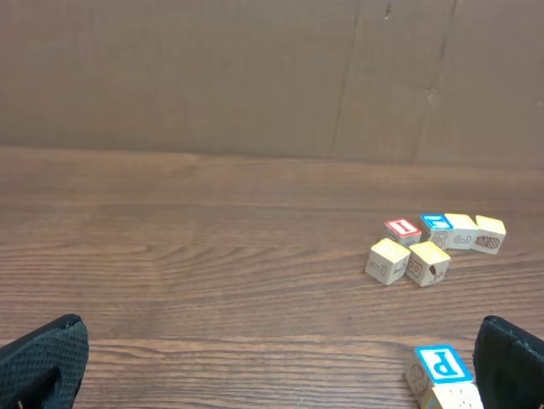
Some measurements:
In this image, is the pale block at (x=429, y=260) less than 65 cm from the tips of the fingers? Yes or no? yes
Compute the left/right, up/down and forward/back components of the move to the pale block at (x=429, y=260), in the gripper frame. right: 14.7 cm, down: 13.1 cm and forward: 22.4 cm
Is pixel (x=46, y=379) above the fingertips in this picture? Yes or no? no
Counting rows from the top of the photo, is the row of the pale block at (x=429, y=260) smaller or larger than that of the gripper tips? smaller
